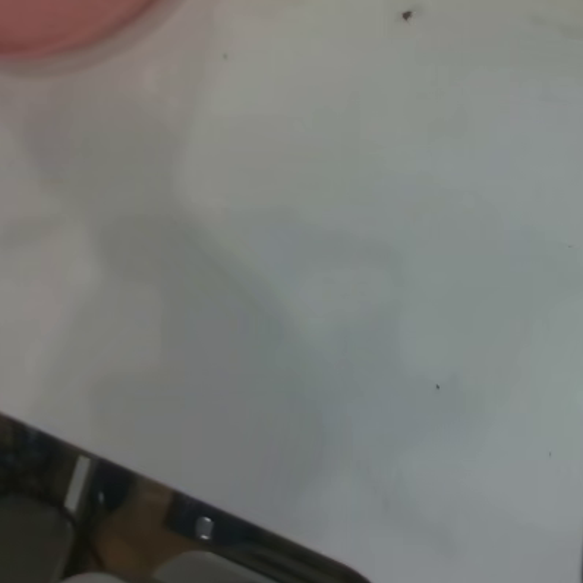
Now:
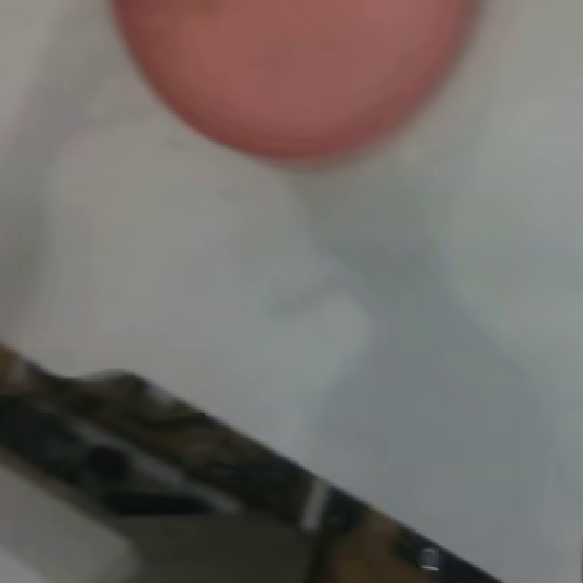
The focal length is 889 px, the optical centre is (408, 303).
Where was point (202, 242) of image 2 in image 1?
out of view
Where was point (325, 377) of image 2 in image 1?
[64, 328]
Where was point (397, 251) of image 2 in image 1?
[141, 192]
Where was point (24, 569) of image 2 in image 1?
out of view
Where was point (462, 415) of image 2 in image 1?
[213, 359]
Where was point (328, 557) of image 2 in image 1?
[95, 537]
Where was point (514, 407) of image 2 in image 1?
[267, 349]
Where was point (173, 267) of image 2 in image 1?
out of view
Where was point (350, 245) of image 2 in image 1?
[89, 186]
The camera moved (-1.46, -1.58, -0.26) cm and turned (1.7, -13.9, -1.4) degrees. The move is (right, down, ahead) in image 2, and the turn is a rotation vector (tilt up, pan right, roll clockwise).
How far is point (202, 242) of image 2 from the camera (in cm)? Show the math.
Same point in image 1: out of view, so can't triangulate
Estimated depth ≈ 51.9 cm
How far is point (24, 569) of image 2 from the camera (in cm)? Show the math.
Same point in image 1: out of view, so can't triangulate
Estimated depth ≈ 101.3 cm
